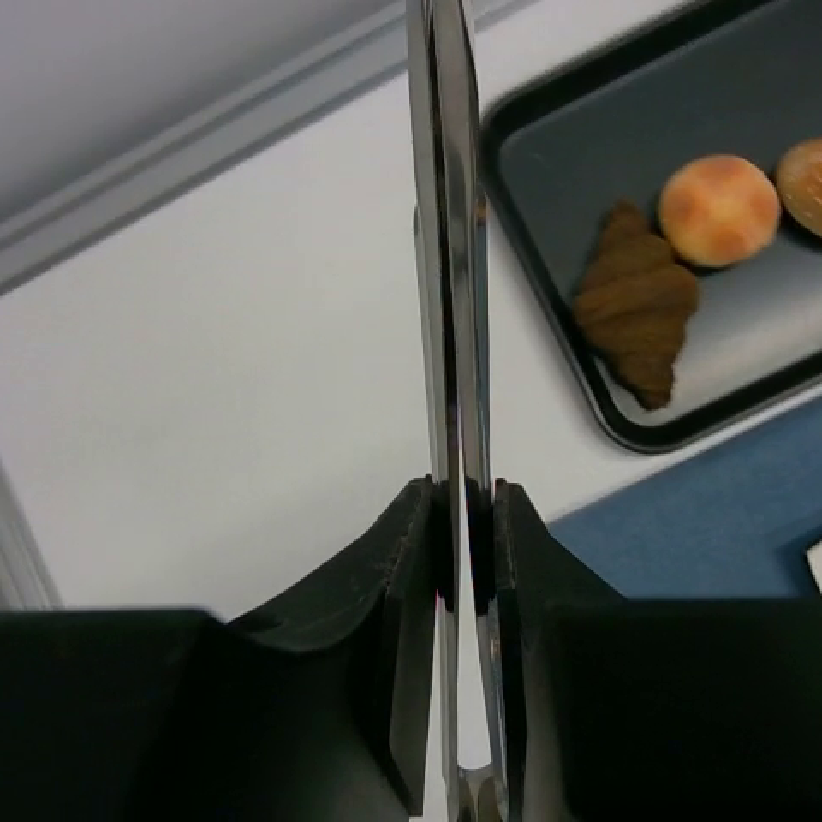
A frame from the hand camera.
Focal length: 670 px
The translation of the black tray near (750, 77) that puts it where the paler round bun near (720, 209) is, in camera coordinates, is 3cm left, 9cm down and 4cm back.
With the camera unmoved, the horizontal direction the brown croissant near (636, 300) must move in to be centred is left.
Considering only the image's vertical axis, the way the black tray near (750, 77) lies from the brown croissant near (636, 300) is up.
